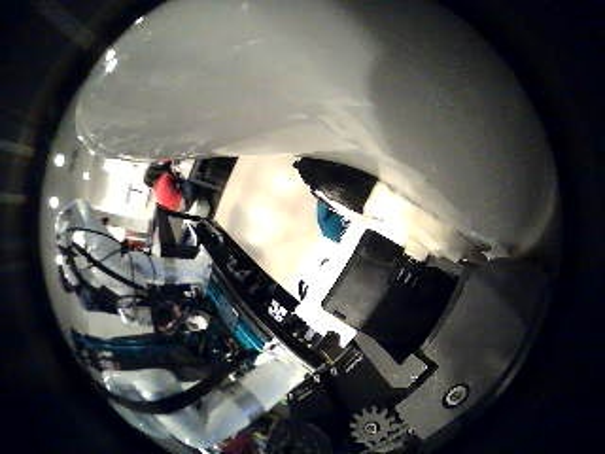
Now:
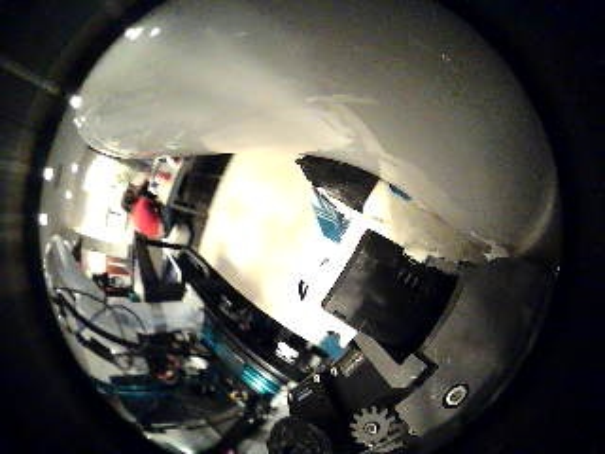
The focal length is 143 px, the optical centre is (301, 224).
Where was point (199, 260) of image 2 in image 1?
[216, 229]
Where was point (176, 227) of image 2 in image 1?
[197, 202]
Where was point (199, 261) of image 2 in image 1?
[215, 231]
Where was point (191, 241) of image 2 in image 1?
[210, 214]
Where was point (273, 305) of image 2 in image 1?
[272, 263]
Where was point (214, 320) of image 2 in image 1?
[220, 277]
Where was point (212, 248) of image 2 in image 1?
[226, 214]
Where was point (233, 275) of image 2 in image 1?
[242, 236]
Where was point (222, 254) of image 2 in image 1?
[234, 218]
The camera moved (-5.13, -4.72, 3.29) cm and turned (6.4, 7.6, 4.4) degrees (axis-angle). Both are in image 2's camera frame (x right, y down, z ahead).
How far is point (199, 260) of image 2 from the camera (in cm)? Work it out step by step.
Same point in image 1: (216, 229)
Lens distortion: too large to triangulate
Depth ~ 75.9 cm
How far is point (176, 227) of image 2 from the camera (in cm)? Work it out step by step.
Same point in image 1: (197, 202)
Lens distortion: too large to triangulate
Depth ~ 138.4 cm
